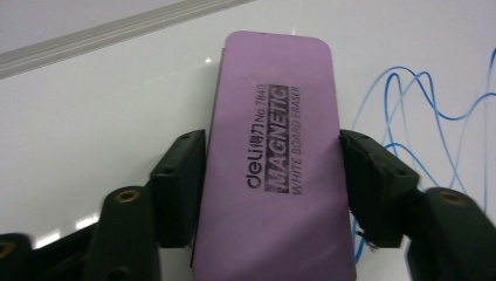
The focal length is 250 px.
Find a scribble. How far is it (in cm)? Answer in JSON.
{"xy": [398, 84], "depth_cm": 15.0}
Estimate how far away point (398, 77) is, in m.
0.15
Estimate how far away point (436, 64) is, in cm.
15.9
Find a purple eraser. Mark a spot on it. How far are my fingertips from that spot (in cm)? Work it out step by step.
Where the fingertips would meet: pixel (271, 155), depth ≈ 11.2 cm
Purple eraser: pixel (274, 235), depth ≈ 7.6 cm
Forward = object depth − fingertip depth = 7.6 − 11.2 = -3.6 cm
Right of the fingertips ≈ -0.2 cm
Down from the fingertips ≈ 2.2 cm
Total distance = √(forward² + right² + down²) = √((-3.6)² + (-0.2)² + 2.2²) = 4.2 cm
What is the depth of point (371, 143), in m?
0.08
